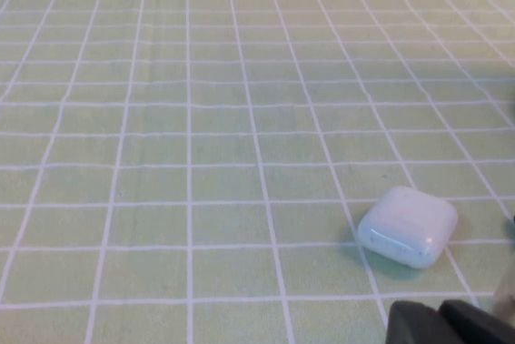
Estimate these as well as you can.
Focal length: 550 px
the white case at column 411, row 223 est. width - 4.2 centimeters
